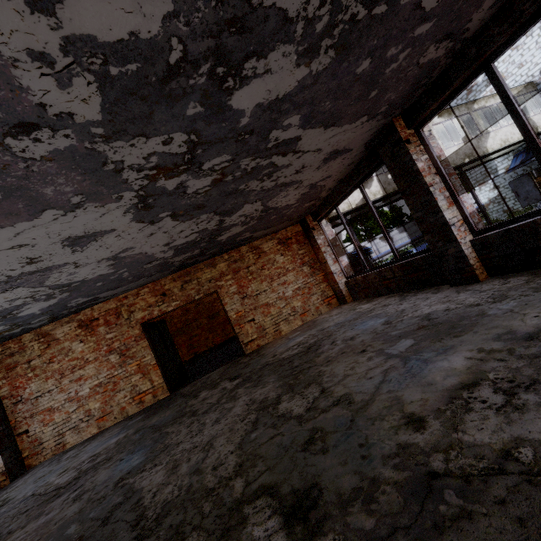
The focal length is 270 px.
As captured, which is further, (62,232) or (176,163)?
(62,232)

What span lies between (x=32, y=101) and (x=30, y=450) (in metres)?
8.72

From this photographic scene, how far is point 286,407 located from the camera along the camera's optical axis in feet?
10.8

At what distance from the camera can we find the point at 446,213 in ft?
15.2

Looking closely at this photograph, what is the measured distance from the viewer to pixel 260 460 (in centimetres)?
245

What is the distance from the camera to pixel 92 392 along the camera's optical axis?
24.0 ft

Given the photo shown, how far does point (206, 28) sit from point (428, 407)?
3252mm

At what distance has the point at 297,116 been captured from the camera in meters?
3.43

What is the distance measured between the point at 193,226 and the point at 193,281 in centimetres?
338

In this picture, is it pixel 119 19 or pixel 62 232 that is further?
pixel 62 232

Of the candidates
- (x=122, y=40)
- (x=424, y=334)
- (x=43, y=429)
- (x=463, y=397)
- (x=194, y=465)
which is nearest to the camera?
(x=122, y=40)

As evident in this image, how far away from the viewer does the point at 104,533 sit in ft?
8.08

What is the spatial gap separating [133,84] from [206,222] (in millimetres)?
3487

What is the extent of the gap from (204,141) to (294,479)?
333cm

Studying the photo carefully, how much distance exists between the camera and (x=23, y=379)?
7.04 meters

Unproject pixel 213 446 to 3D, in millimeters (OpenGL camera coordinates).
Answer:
(-667, -2062, -3164)

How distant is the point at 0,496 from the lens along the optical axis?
5.42 m

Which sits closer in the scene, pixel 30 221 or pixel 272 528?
pixel 272 528

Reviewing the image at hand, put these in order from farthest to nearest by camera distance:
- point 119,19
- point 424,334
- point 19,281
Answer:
point 19,281, point 424,334, point 119,19

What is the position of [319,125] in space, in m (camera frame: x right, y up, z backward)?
(0.70, 2.08, -3.88)

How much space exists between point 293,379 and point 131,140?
3708mm

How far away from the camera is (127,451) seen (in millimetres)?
4461

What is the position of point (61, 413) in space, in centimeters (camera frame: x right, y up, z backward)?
(-547, -375, -708)
